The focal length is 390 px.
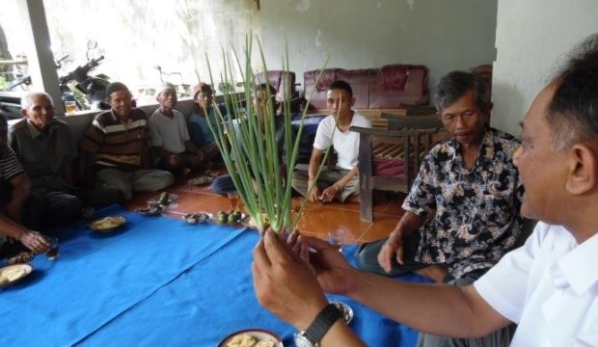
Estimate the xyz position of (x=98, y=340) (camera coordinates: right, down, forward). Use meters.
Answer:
(-0.87, 0.73, 1.69)

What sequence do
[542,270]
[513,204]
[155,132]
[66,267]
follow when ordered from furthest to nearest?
[155,132] → [66,267] → [513,204] → [542,270]

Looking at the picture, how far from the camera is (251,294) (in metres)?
1.97

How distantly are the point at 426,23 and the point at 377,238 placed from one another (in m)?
3.91

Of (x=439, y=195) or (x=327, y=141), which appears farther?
(x=327, y=141)

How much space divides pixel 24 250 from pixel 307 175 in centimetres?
212

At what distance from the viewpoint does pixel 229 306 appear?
6.20 feet

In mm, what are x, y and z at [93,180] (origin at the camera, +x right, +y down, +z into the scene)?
(-1882, 66, 3568)

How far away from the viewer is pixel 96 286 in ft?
7.04

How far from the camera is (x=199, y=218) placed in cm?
298

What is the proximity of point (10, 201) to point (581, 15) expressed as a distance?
3.41 m

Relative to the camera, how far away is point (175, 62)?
679cm

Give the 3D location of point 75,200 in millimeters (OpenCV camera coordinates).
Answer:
(-1738, 206, 3039)

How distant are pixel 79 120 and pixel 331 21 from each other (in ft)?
12.8

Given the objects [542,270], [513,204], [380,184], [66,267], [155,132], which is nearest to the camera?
[542,270]

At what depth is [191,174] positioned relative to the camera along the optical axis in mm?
4449

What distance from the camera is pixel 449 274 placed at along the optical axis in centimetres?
176

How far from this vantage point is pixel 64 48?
21.7ft

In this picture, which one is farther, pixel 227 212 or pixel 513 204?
pixel 227 212

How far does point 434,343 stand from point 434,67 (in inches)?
197

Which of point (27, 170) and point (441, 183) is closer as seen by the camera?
point (441, 183)

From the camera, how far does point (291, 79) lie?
5.80 metres

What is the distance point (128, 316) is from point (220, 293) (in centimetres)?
44
